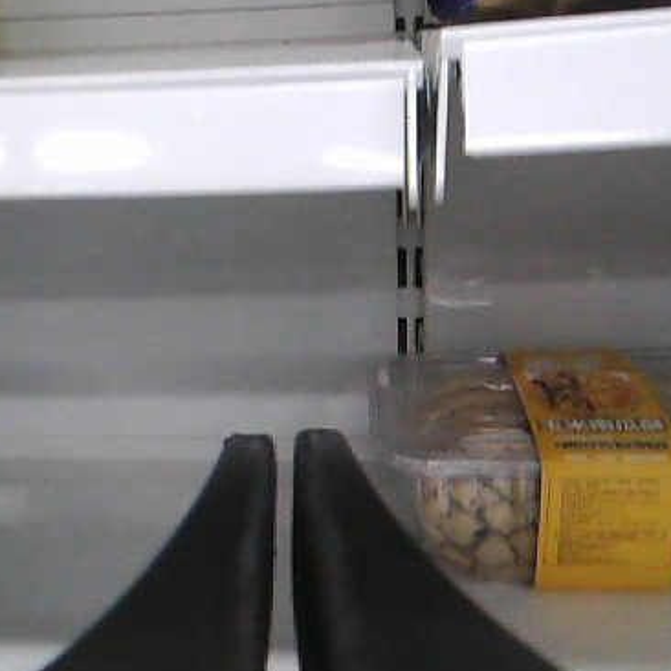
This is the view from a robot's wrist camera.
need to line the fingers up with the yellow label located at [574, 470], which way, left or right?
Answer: right
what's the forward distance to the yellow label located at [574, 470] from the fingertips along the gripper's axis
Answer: 285 mm
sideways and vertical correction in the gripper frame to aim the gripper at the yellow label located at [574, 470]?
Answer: right by 151 mm / down by 183 mm
